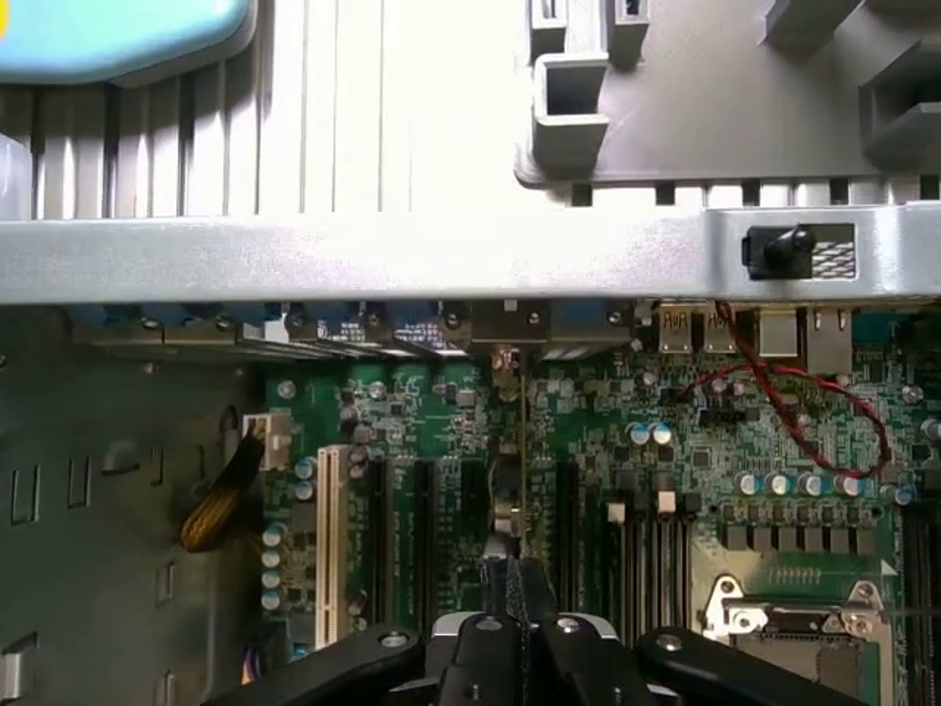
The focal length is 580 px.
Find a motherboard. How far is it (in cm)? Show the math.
Location: (671, 508)
Opposite edges: (264, 495), (923, 510)
Size in the image = sqrt((923 - 264)^2 + (510 - 495)^2) = 659 px
Physical size: about 28.2 cm
Depth = focal length * physical size / size in the image = 580 * 28.2 / 659 = 24.8 cm
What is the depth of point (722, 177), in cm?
26.7
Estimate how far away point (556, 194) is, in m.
0.278
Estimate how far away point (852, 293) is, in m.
0.102
